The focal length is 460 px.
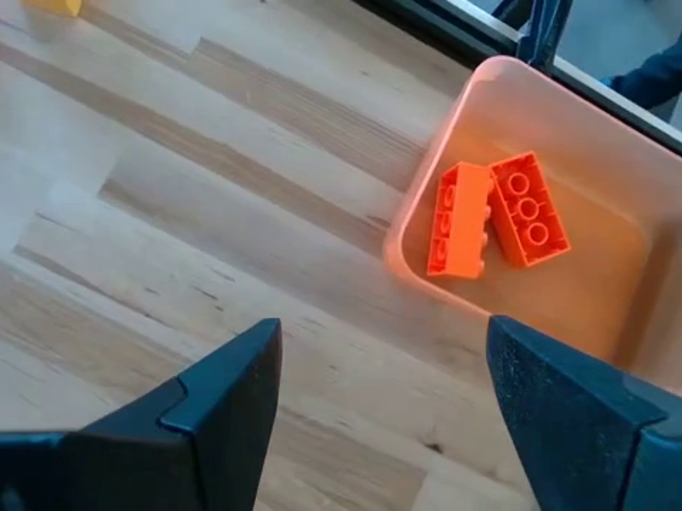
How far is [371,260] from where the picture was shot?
11.16 inches

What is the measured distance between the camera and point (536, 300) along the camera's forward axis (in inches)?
11.72

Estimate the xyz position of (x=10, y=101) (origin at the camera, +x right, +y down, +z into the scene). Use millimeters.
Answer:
(-185, -86, 257)

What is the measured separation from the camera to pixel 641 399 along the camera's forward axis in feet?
0.216

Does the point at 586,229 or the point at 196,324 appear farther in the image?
the point at 586,229

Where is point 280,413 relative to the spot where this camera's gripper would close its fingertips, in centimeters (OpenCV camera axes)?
(-4.6, 7.3, 15.8)

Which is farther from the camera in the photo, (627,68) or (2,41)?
(627,68)

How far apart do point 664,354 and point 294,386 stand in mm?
225

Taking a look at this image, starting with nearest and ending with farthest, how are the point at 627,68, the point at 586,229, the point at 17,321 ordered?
the point at 17,321 → the point at 586,229 → the point at 627,68

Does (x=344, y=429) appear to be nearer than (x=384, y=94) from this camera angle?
Yes

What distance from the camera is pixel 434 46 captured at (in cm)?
29.9

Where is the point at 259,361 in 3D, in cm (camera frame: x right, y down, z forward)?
(-1.5, 1.9, 8.5)

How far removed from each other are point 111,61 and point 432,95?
196 millimetres

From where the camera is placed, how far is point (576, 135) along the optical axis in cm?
26.5

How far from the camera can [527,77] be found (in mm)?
240

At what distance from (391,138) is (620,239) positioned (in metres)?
0.172

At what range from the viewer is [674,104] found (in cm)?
139.2

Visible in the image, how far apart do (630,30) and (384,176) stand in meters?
1.537

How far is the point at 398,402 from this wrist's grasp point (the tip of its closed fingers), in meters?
0.186

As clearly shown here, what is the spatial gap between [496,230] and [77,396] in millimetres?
261

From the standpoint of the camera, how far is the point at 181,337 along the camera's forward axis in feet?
0.857

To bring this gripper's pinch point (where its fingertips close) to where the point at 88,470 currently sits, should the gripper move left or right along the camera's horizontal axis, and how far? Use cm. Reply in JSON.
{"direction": "left", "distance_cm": 3.3}

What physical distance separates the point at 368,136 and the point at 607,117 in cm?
13.3

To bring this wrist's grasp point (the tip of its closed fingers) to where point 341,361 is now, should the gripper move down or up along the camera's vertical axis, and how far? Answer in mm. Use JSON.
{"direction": "down", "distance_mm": 45}

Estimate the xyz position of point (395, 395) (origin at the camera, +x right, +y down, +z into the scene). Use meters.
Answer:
(0.033, 0.085, 0.279)

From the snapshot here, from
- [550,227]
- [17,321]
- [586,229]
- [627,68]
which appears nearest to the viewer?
[17,321]

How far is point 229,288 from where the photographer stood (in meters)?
0.268
